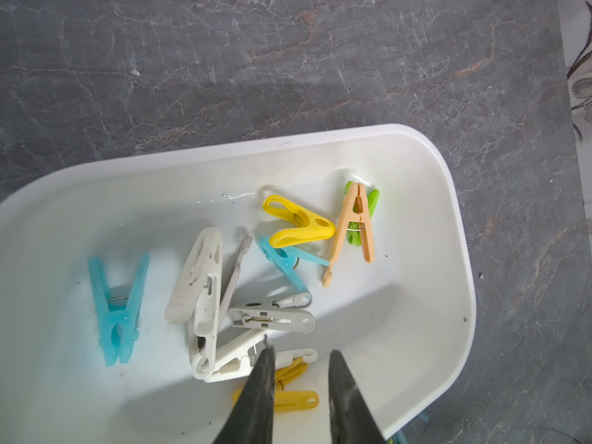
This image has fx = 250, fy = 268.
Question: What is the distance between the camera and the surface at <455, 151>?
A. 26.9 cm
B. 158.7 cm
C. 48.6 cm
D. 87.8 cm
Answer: A.

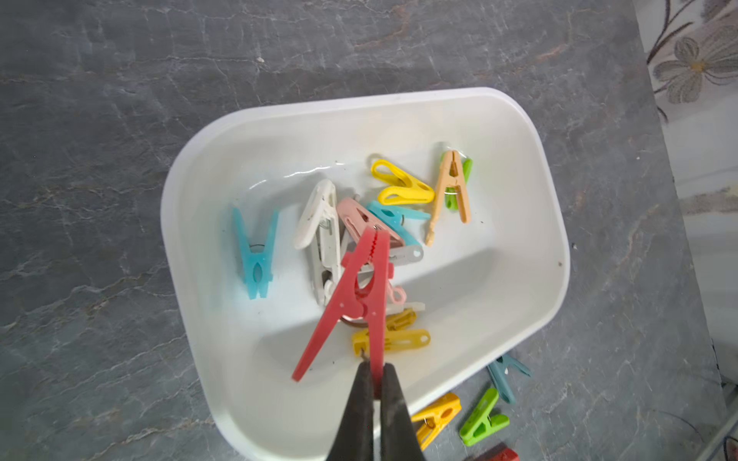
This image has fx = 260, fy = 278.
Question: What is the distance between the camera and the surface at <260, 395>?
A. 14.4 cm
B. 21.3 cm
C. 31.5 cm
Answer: A.

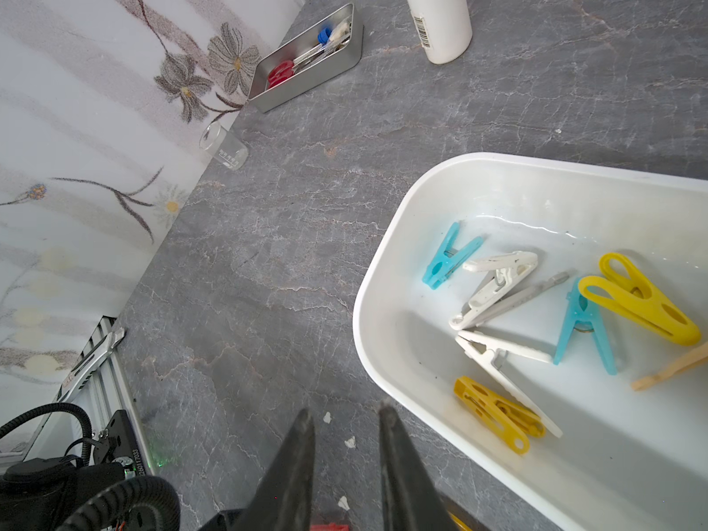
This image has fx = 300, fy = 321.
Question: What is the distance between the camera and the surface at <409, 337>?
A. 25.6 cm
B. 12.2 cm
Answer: A.

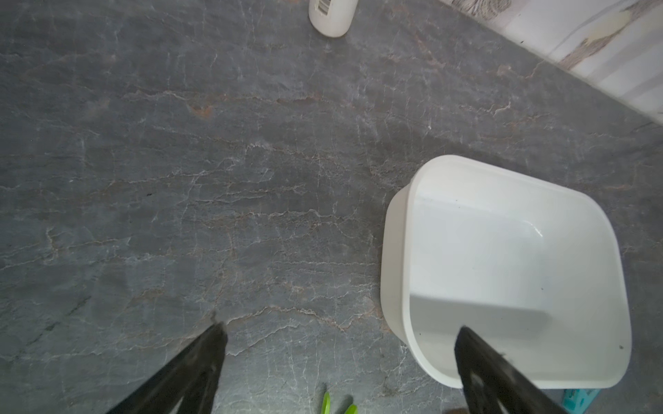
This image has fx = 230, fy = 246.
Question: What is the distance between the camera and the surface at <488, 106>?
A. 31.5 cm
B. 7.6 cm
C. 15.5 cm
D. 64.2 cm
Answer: A.

